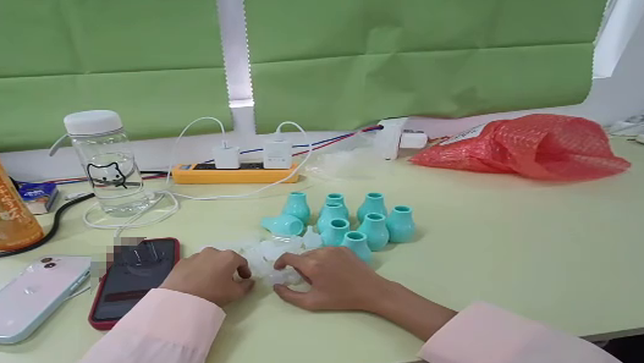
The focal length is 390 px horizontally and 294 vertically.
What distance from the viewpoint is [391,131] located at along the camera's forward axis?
0.775 metres

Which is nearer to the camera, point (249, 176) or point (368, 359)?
point (368, 359)

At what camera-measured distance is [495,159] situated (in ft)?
2.287

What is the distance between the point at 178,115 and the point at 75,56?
191 millimetres

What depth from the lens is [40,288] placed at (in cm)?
34.4

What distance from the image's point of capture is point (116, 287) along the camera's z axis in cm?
34.8

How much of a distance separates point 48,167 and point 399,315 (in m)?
0.717

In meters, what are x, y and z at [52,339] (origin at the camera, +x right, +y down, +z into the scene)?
(-0.236, 0.181, 0.282)

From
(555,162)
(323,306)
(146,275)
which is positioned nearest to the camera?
(323,306)

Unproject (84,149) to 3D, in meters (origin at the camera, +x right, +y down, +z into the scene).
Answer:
(-0.310, -0.057, 0.480)

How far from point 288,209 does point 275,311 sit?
0.193m

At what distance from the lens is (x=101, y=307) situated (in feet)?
1.048

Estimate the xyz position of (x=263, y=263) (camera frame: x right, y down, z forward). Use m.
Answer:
(-0.064, 0.117, 0.405)

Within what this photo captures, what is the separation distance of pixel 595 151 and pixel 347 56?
0.431m

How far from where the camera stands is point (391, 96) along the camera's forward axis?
80.1 centimetres

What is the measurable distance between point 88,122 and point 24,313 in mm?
306

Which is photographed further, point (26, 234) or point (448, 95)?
point (448, 95)

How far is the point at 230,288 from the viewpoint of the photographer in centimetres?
31.6

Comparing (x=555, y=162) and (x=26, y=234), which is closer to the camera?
(x=26, y=234)

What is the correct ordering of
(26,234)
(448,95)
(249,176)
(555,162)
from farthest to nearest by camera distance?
(448,95), (555,162), (249,176), (26,234)

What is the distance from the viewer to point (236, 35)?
0.699m

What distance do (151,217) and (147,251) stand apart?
0.118m

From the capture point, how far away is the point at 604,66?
944mm
